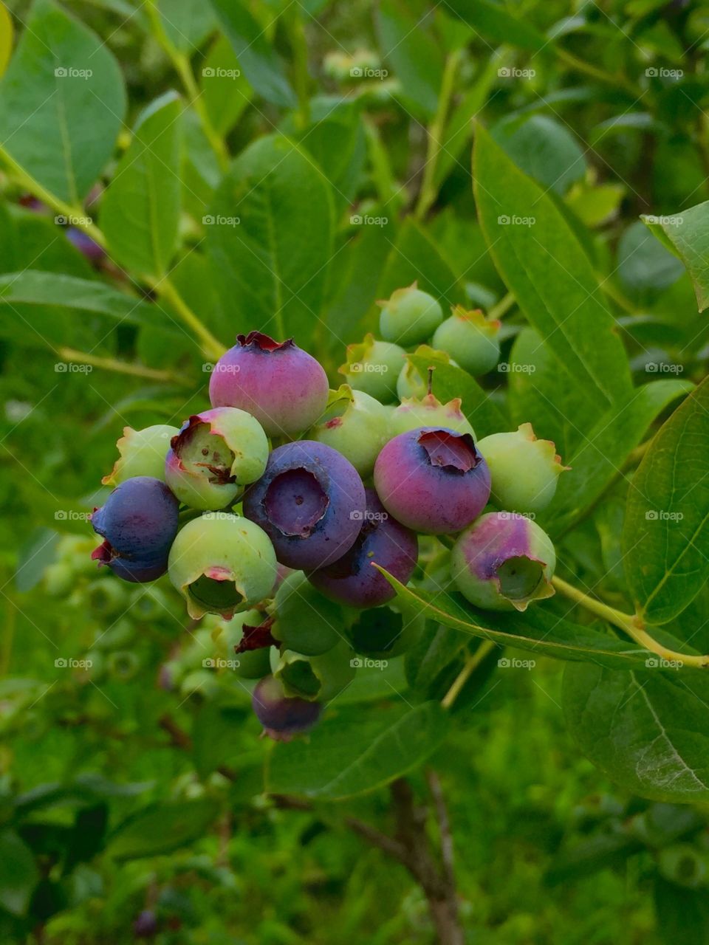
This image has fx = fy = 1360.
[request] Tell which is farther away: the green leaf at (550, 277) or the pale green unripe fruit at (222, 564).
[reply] I think the green leaf.
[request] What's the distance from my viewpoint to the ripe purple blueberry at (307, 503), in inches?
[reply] The depth is 5.7 inches.
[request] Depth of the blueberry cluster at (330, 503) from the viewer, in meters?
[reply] That's 0.145 meters.
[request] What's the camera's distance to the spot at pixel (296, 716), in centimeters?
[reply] It's about 18.0 centimeters away.
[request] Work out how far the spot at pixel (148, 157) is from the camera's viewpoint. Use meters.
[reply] It's roughly 0.225 meters from the lens.
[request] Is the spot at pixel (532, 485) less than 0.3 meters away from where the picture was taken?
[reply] Yes
